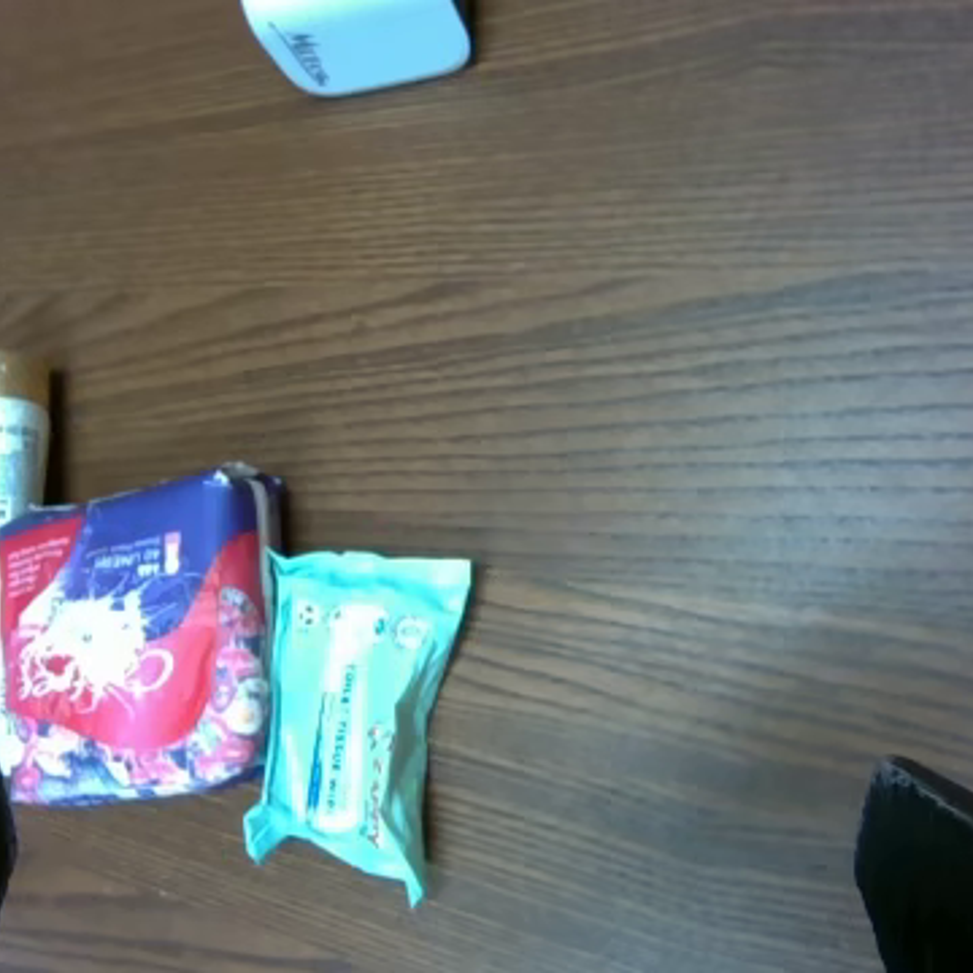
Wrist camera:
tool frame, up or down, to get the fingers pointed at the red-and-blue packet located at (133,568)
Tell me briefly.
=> Move the gripper down.
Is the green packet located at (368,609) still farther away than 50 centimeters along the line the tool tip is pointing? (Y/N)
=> N
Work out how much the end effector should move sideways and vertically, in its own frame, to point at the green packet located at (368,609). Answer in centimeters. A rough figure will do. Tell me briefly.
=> You'd move 3 centimeters to the left and 12 centimeters down.
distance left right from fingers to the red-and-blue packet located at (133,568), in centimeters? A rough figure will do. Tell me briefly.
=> 12 centimeters to the left or so.
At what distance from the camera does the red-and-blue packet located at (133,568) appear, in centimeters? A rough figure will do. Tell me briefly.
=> Around 35 centimeters.
